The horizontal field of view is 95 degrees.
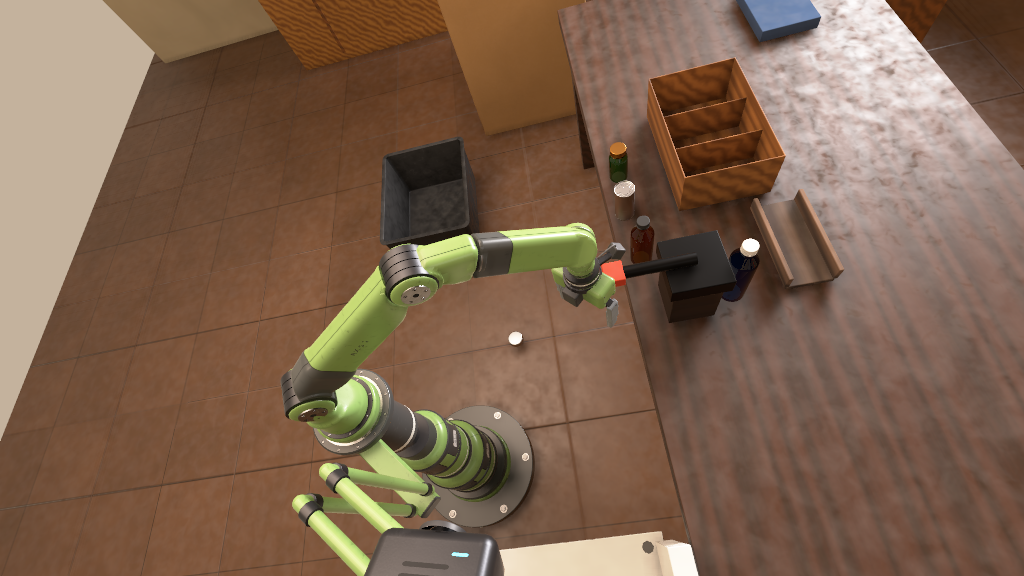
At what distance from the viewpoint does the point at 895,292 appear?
0.984 m

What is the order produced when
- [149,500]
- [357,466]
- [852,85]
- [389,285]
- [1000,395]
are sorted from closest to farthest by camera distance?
[389,285]
[1000,395]
[852,85]
[357,466]
[149,500]

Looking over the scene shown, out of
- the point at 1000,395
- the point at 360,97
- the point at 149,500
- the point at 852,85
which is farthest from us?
the point at 360,97

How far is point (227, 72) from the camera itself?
3333 millimetres

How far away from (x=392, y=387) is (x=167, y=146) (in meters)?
2.489

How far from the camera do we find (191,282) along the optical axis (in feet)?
8.168

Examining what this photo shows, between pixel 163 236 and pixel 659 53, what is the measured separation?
2.796m

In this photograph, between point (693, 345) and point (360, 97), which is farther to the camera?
point (360, 97)

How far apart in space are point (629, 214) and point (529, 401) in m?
0.921

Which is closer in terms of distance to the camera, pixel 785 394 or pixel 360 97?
pixel 785 394

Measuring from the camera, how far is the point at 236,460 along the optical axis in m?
1.972

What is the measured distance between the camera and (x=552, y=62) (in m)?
2.152

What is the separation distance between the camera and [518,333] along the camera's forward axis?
6.201ft

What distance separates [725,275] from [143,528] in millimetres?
2403

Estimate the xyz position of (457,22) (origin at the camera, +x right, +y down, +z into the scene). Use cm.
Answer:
(-22.6, -109.9, 194.1)

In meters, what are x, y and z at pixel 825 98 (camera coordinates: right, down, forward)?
(0.828, -0.501, 1.239)

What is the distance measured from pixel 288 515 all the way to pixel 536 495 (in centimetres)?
97.9

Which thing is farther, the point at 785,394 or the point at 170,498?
the point at 170,498

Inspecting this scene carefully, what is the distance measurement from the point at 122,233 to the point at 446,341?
225.0 cm

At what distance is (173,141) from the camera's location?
3098mm

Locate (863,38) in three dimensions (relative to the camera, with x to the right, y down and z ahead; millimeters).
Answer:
(975, -692, 1300)

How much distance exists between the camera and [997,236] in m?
0.991

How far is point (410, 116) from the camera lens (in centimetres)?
270.6
